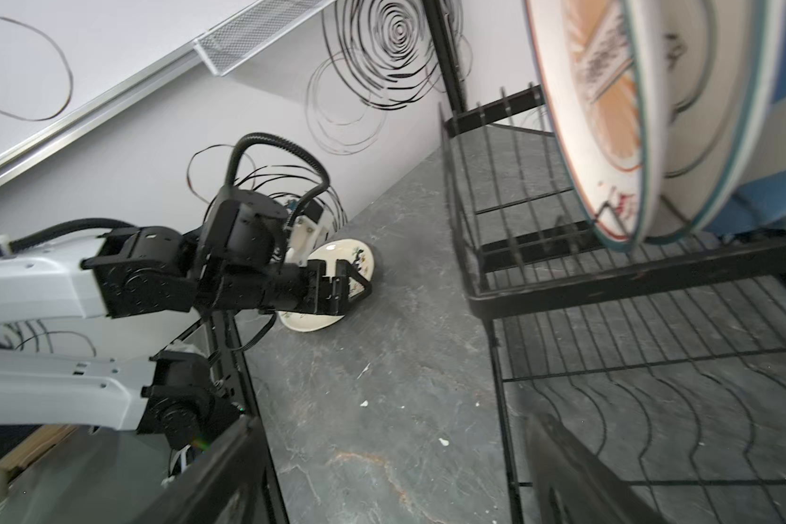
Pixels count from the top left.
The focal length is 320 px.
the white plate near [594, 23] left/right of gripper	right
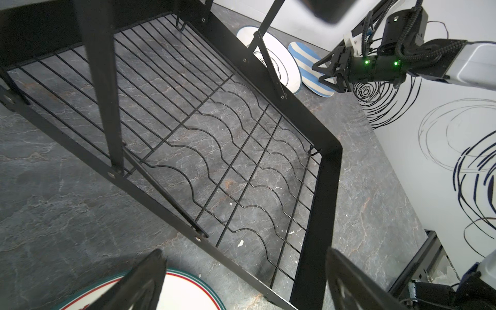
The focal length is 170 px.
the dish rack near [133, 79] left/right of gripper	left
